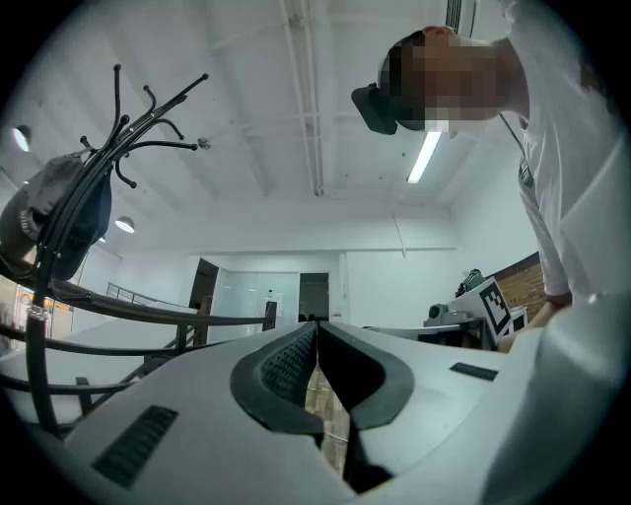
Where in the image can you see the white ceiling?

(246, 128)

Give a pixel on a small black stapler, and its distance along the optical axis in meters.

There isn't a small black stapler in this view.

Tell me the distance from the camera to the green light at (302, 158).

I can't tell, because I don't see any green light.

